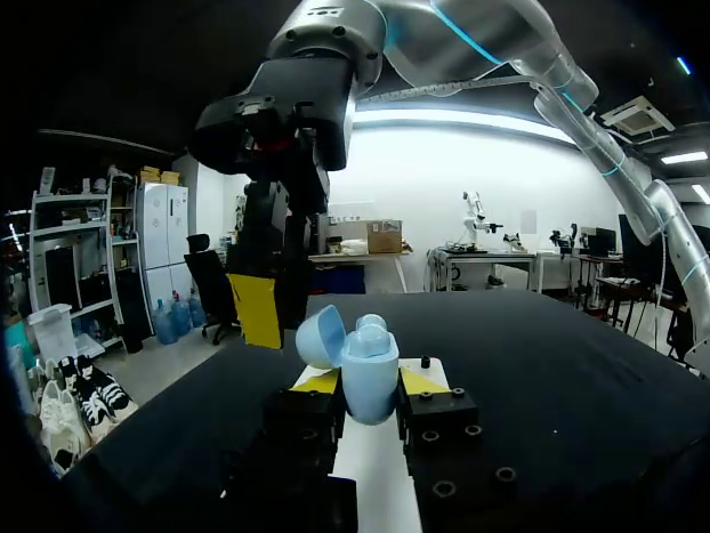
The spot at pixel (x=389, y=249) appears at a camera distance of 2.5 meters.
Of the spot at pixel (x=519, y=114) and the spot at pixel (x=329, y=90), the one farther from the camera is the spot at pixel (x=519, y=114).
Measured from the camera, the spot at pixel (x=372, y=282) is 3.0 meters away.
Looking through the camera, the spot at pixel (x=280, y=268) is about 0.1 meters away.
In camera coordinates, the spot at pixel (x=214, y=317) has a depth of 2.4 meters.
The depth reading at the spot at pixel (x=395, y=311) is 0.5 meters.
